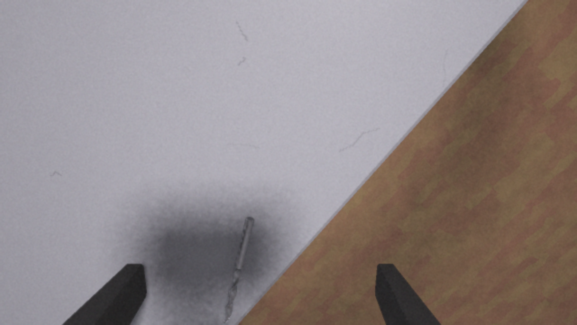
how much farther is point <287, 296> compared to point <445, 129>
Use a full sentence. The depth gap between point <445, 129> and the farther point <287, 296> is 0.154 meters.
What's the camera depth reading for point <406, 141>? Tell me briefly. The depth at point <406, 141> is 0.876 meters.
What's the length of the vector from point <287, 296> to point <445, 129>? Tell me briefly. The 3D distance between point <287, 296> and point <445, 129> comes to 0.656 meters.
